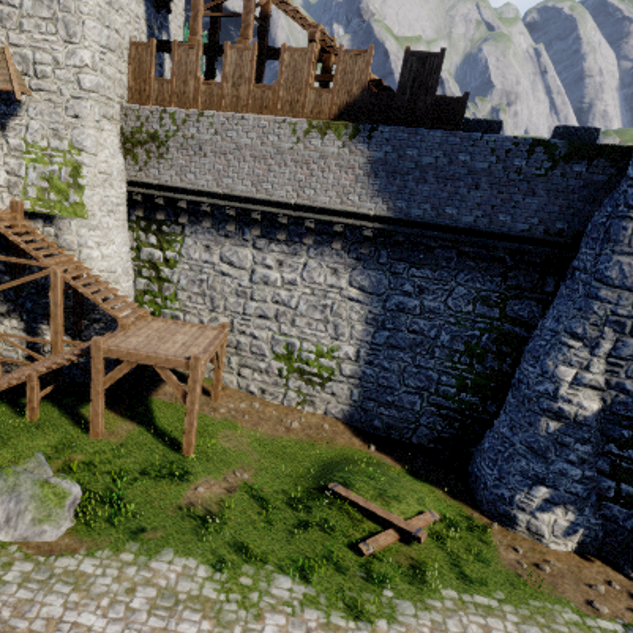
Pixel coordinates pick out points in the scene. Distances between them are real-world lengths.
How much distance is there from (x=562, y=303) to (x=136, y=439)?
511 inches

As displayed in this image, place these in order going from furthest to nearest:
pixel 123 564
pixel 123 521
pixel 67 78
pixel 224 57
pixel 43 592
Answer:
pixel 224 57, pixel 67 78, pixel 123 521, pixel 123 564, pixel 43 592

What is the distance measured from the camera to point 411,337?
697 inches

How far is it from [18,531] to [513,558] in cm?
1252

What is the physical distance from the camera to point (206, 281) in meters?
19.5

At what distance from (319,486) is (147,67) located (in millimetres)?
15929

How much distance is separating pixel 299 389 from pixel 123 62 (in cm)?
1343

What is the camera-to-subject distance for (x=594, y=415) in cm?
1401

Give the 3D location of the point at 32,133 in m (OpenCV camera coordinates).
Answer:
(-9.55, -6.08, 16.67)

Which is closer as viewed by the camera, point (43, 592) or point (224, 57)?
point (43, 592)

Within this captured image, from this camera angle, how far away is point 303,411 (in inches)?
746

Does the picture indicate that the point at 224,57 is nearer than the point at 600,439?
No

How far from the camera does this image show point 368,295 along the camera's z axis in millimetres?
17875

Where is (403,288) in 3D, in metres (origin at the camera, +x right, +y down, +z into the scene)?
(2.78, -0.85, 17.53)

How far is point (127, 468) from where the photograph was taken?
13.9 meters

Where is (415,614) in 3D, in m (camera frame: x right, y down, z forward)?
(2.16, 6.57, 10.74)

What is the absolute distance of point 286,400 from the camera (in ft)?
63.7

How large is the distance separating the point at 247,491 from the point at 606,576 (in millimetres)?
9699

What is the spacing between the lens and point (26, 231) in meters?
17.5

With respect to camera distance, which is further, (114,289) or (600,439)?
(114,289)

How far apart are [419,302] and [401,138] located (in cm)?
507

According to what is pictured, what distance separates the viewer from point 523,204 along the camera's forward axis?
15.8m

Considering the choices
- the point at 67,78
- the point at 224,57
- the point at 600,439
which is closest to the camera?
the point at 600,439
